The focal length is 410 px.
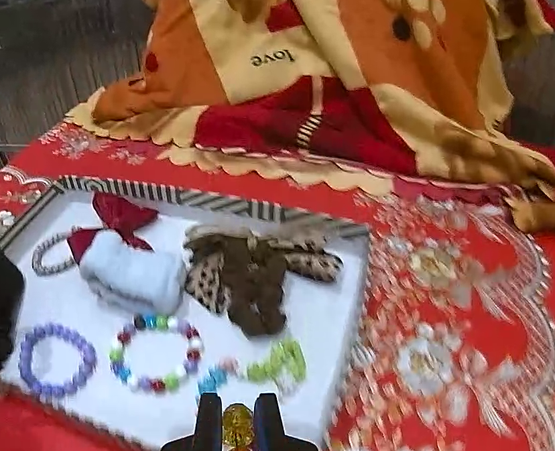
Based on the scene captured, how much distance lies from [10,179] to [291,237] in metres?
0.403

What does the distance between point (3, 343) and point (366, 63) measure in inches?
19.60

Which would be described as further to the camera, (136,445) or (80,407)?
(80,407)

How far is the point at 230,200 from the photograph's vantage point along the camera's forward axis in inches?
14.68

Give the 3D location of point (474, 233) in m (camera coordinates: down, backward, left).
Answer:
(0.001, -0.402, -0.208)

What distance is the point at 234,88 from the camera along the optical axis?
55.3cm

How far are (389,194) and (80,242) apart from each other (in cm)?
31.9

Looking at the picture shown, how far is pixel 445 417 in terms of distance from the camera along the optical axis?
0.250 meters

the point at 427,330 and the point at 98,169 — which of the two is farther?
the point at 98,169

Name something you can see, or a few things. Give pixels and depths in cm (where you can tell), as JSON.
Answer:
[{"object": "purple bead bracelet", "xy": [57, 361]}, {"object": "multicolour bead bracelet", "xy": [158, 354]}, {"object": "red floral tablecloth", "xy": [460, 363], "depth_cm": 28.4}]

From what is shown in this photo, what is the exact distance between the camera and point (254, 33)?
54.8 cm

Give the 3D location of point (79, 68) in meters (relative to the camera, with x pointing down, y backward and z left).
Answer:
(-0.389, -0.846, 0.445)

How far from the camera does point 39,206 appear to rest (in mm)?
381

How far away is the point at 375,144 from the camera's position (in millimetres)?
491

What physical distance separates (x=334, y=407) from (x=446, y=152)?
0.355 metres

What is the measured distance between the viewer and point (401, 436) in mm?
240

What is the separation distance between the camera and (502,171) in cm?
44.9

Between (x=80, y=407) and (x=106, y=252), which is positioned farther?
(x=106, y=252)
